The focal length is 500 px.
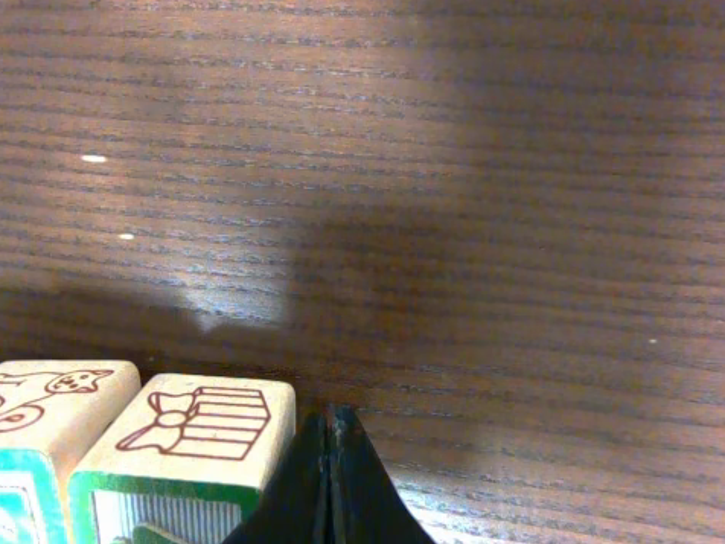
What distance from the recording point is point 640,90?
0.095 meters

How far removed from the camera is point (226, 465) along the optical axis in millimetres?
75

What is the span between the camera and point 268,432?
8.4 cm

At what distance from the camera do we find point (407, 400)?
0.330ft

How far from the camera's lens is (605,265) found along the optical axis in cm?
9.7

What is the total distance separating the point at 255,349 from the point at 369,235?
3.3cm

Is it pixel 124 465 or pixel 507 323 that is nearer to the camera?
pixel 124 465

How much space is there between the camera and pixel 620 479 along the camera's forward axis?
10.0 centimetres

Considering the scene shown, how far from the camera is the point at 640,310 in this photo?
0.321ft

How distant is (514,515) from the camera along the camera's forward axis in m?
0.102

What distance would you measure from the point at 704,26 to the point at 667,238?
3.8 centimetres

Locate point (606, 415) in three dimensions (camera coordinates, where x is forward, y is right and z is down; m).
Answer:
(0.100, 0.047, 0.028)

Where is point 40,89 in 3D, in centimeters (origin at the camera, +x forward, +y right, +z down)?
(9.8, -6.8, -3.9)

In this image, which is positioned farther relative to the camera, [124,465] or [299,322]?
[299,322]

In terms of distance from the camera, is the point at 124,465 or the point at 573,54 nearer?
the point at 124,465

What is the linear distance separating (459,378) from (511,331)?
0.014m

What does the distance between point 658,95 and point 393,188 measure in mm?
50

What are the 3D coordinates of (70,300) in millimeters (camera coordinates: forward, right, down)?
(101, -63, 6)

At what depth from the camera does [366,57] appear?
95mm

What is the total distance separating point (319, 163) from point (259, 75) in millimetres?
21

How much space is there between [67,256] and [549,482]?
110 mm
